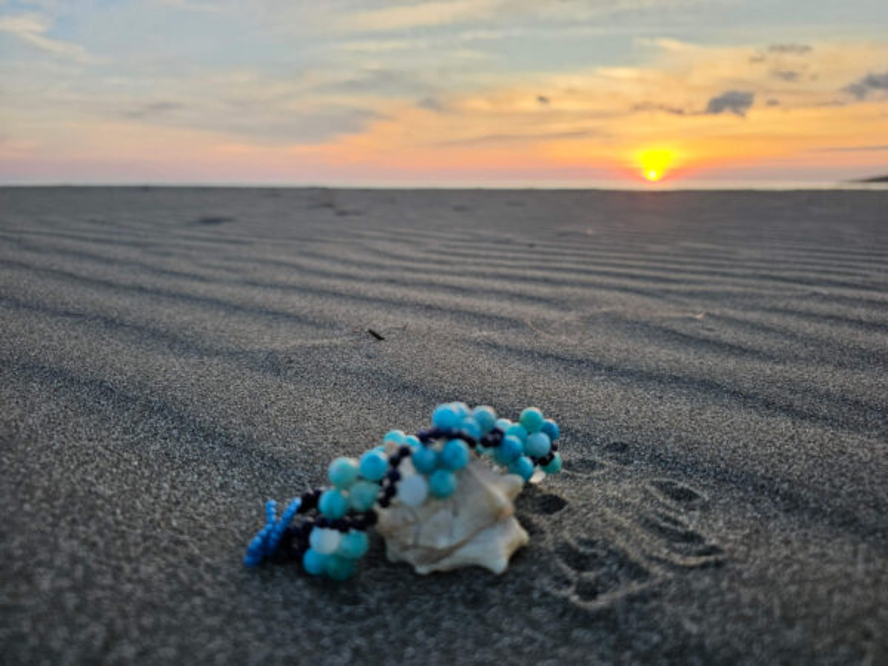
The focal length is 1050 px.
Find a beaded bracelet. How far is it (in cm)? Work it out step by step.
Position in the image: (416, 492)
Endpoints: (244, 560), (555, 444)
Size in the image = sqrt((555 - 244)^2 + (560 - 444)^2) = 332 px
Real size ≈ 11.7 cm
Distance from the camera = focal length * real size / size in the image = 1050 * 11.7 / 332 = 37.0 cm
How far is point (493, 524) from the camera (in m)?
0.379
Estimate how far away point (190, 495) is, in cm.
42.5
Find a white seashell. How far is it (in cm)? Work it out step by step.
Position in the image: (458, 524)
Endpoints: (387, 546), (514, 508)
Size in the image = sqrt((514 - 387)^2 + (546 - 508)^2) = 133 px
Real size ≈ 4.7 cm
Distance from the camera = focal length * real size / size in the image = 1050 * 4.7 / 133 = 37.1 cm
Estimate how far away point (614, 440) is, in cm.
49.1
